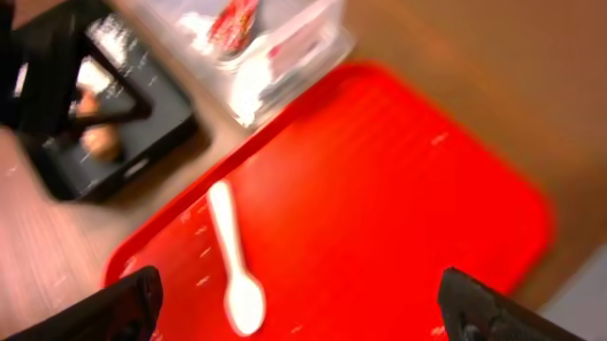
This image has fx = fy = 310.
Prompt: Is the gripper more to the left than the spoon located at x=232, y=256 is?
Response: no

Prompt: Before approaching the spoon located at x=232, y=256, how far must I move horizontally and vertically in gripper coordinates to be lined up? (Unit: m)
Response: 0.073 m left, 0.147 m down

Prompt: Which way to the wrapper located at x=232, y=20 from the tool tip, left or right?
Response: left

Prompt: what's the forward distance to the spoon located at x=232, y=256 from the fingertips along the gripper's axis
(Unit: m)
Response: 0.186 m

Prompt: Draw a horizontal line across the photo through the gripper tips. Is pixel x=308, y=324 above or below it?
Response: below

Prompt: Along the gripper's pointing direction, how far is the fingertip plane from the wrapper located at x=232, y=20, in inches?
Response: 14.5 in

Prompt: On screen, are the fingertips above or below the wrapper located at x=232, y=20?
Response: below

